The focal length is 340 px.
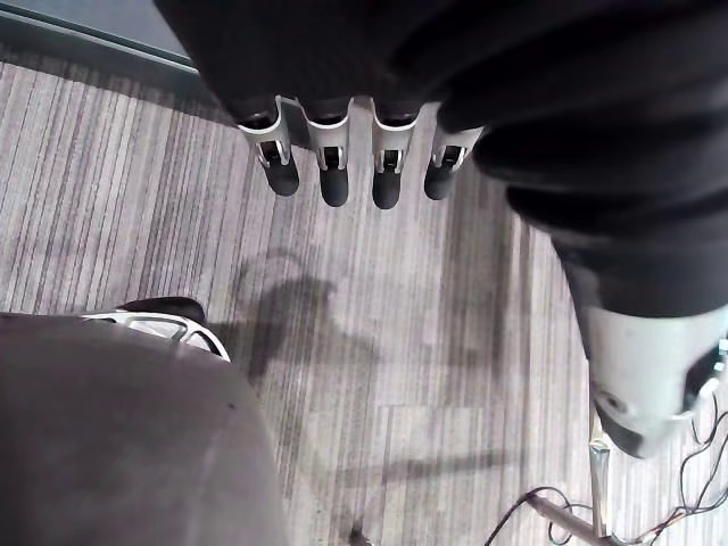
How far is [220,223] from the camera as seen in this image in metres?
0.54

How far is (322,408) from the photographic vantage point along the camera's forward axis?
59.4 centimetres

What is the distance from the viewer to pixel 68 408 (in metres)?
0.11

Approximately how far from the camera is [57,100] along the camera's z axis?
0.47 metres

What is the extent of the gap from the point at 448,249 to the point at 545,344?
32.5 centimetres

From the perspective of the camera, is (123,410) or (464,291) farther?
(464,291)

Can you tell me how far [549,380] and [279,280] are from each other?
63.9cm

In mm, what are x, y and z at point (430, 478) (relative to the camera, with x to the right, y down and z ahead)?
(107, 371, 665)

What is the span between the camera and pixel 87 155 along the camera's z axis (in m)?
0.48

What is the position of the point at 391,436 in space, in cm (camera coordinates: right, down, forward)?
(3.2, 28.0, 63.9)

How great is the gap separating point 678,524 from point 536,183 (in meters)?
1.37

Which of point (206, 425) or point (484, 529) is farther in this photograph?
point (484, 529)

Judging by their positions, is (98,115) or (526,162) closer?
(526,162)

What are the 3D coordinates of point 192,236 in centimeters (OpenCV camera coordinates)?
(-27.8, -7.4, 52.8)

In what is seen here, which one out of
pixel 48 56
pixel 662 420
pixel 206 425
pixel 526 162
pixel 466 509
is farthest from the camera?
pixel 466 509

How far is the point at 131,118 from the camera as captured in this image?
0.51m

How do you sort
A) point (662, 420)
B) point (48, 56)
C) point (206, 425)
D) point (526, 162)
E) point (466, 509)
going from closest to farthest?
point (526, 162) < point (662, 420) < point (206, 425) < point (48, 56) < point (466, 509)

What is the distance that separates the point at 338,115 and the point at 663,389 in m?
0.14

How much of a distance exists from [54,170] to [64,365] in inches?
19.63

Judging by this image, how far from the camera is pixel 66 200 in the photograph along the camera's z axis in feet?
1.55

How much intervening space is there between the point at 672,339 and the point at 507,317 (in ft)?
2.31

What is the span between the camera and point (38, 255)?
45.6 cm

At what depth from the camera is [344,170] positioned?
15.9cm
